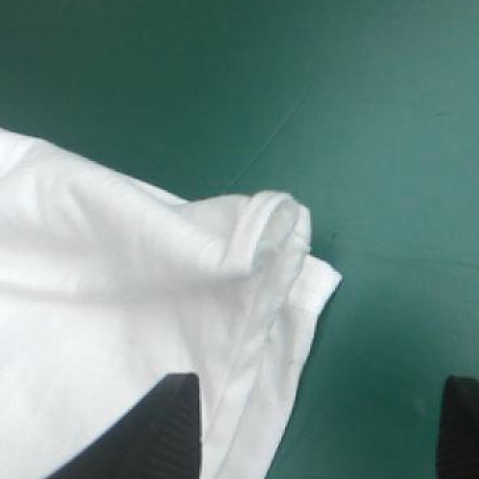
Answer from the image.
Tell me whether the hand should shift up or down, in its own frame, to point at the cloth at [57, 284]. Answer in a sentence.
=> In the end effector's frame, the vertical direction toward the cloth at [57, 284] is down.
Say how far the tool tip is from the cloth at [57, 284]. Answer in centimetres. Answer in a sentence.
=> The cloth at [57, 284] lies roughly 15.4 centimetres from the fingertips.
